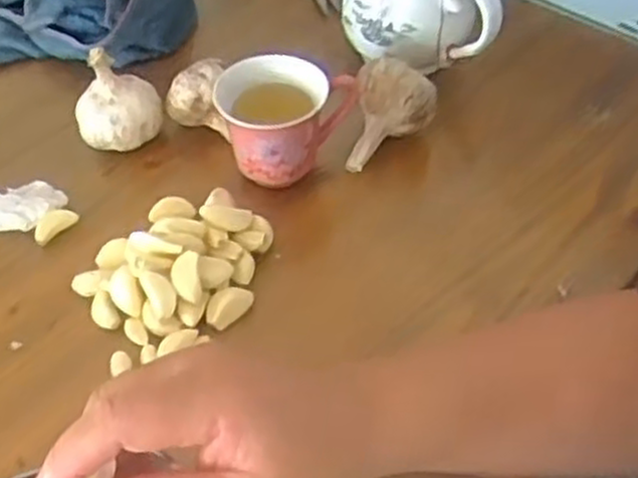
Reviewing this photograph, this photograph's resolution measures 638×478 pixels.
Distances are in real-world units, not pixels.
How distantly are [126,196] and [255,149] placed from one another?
108 millimetres

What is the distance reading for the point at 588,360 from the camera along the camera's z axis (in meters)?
0.395

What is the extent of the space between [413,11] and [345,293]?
216 millimetres

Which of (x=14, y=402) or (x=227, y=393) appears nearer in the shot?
(x=227, y=393)

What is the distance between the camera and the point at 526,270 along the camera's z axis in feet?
1.667

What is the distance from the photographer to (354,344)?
1.564 feet

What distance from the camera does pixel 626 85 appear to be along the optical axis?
62.3cm

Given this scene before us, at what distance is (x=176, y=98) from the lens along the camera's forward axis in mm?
563

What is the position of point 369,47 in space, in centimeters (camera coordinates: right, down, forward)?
(3.7, -14.2, 60.3)

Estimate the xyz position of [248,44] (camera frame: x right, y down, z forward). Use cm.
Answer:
(-6.4, -17.8, 73.6)

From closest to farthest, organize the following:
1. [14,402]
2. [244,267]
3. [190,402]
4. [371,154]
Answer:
[190,402] < [14,402] < [244,267] < [371,154]

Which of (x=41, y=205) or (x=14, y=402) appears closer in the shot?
(x=14, y=402)

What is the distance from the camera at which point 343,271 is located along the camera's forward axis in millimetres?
512

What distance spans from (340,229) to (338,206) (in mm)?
20

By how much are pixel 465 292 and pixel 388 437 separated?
0.157 m

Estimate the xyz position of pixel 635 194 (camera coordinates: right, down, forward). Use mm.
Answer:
(210, -30, 548)

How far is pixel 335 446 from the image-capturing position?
34.2 centimetres

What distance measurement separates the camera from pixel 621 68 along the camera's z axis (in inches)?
25.33

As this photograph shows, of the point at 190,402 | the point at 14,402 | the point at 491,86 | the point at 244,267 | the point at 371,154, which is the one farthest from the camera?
the point at 491,86

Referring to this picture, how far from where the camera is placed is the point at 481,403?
1.229ft

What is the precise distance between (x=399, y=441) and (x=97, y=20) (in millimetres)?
439

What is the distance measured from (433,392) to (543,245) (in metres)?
0.187
